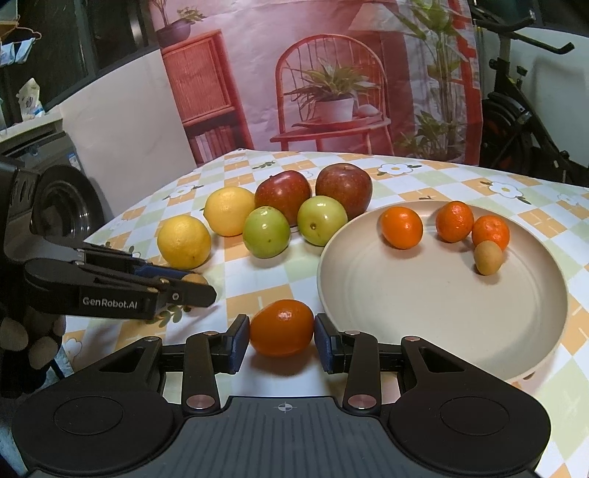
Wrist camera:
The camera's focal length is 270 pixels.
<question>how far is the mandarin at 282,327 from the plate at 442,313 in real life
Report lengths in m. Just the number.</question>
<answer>0.115</answer>
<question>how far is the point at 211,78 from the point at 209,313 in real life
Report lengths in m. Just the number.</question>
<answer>0.837</answer>
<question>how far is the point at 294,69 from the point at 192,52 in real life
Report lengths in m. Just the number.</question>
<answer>0.348</answer>
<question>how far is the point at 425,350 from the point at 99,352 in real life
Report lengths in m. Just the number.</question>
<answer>0.258</answer>
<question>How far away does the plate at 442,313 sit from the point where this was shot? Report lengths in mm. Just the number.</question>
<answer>165</answer>
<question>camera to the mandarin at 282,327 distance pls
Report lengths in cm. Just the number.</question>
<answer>13.5</answer>
